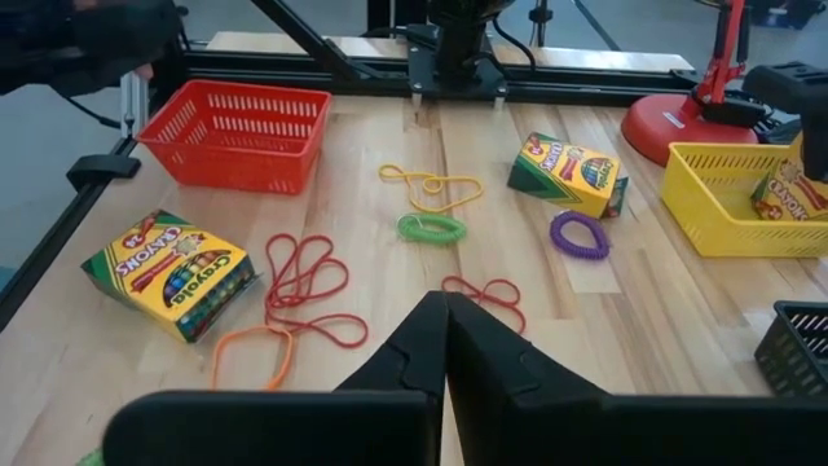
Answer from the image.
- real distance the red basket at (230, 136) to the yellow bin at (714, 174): 517 millimeters
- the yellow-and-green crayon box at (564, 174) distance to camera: 414 millimeters
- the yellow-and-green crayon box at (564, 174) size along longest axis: 115 millimeters
